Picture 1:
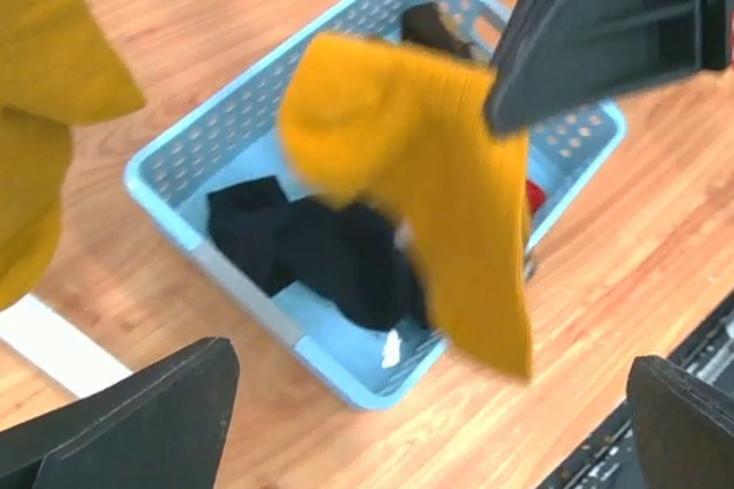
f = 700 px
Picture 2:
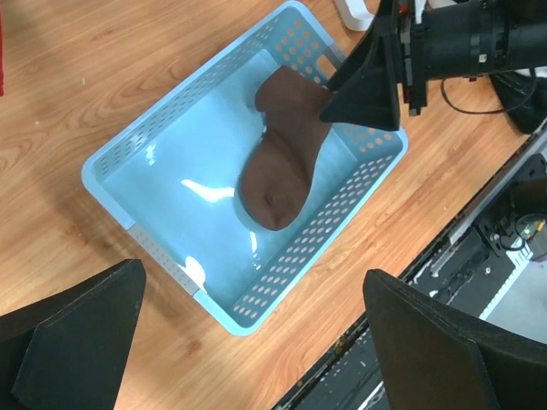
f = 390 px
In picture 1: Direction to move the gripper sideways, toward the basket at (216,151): left.
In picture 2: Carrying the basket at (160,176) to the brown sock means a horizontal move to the right in the frame.
